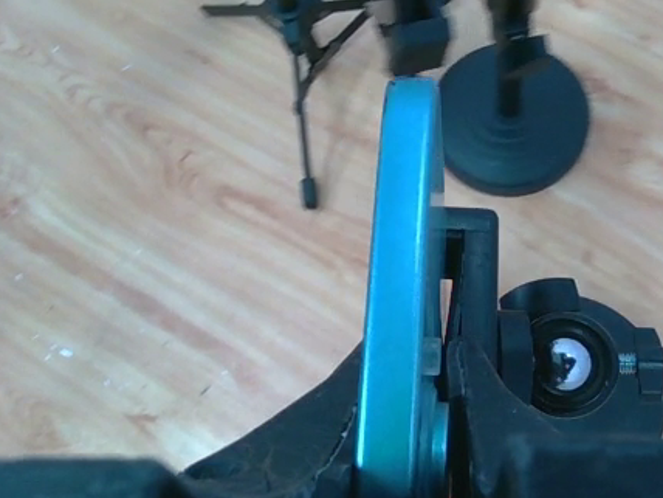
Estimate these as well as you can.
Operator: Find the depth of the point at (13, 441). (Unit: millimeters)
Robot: 484 mm
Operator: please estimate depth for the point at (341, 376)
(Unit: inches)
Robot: 4.4 in
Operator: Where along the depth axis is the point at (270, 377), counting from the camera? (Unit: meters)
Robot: 0.451 m
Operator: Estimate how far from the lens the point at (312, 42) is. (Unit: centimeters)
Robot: 47.3 cm
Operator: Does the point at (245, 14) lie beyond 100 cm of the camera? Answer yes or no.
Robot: no
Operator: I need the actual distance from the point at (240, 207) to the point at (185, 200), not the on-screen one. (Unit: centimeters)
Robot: 4.2 cm
